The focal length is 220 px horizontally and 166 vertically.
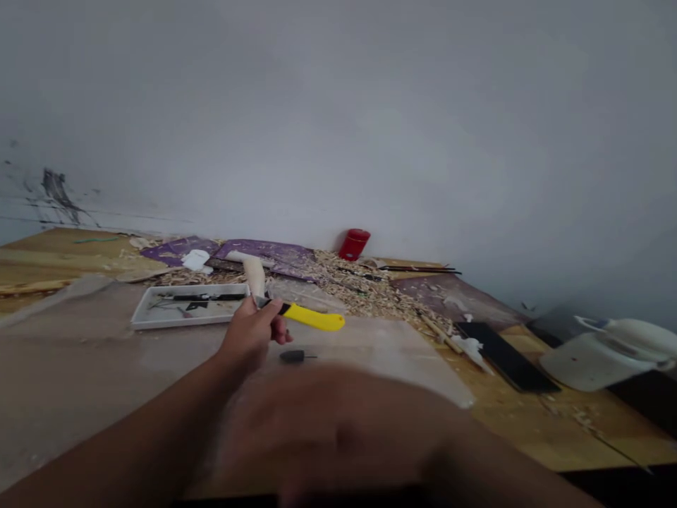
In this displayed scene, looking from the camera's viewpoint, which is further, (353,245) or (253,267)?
(353,245)

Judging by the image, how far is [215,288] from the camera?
41.5cm

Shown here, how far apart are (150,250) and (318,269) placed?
1.439 feet

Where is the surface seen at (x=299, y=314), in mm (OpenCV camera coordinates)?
(-59, 115, 316)

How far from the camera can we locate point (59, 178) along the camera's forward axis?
0.432 m

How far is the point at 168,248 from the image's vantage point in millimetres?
513

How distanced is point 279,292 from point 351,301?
0.162m

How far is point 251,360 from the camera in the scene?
21.7cm

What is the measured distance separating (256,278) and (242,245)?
362mm

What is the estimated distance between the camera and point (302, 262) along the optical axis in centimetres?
59.8

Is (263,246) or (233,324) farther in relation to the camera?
(263,246)

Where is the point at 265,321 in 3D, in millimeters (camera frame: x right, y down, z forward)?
(-91, 110, 261)

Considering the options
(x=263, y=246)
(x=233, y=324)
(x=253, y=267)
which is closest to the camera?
(x=233, y=324)

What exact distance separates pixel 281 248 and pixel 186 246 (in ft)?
0.854

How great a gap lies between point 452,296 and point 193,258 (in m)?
0.683

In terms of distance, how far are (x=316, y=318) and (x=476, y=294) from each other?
22.08 inches

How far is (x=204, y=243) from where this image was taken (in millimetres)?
575

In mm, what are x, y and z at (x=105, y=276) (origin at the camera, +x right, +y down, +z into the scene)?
(-451, 57, 360)

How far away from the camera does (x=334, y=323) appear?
36.5cm

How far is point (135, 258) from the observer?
0.456 meters

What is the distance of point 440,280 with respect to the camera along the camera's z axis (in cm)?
73.8

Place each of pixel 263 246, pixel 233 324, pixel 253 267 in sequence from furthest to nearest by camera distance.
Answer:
1. pixel 263 246
2. pixel 253 267
3. pixel 233 324
